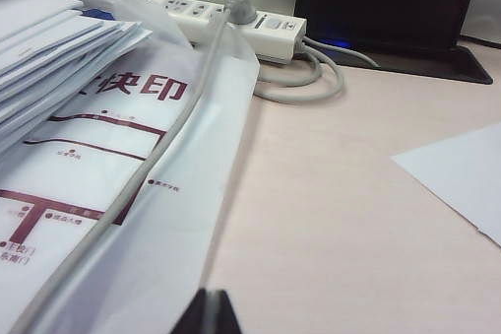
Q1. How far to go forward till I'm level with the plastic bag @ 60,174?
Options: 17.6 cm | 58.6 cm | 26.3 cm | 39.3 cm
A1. 17.6 cm

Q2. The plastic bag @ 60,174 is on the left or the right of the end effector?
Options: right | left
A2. left

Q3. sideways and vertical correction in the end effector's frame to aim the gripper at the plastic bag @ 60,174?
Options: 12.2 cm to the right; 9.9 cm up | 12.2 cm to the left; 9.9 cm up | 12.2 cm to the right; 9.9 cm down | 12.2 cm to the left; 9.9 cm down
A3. 12.2 cm to the left; 9.9 cm down

